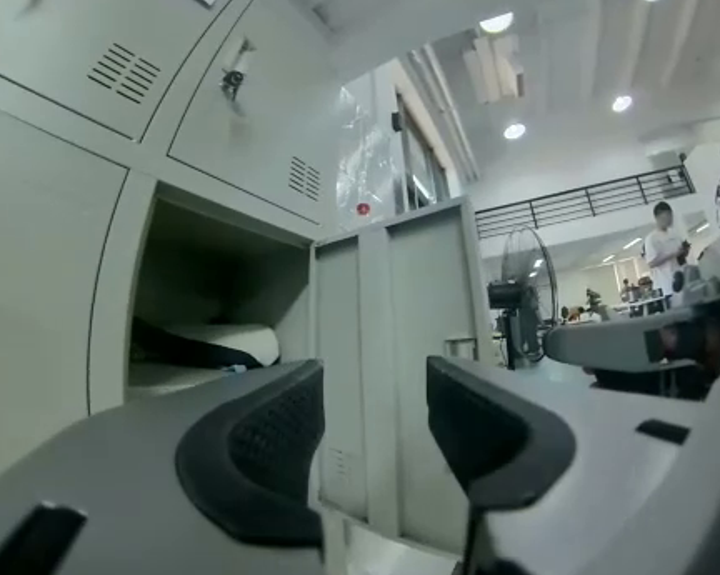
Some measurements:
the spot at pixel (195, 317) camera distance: 57.0 cm
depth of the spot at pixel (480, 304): 23.4 cm
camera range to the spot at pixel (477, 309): 23.7 cm
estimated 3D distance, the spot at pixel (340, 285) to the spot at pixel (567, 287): 664.1 cm
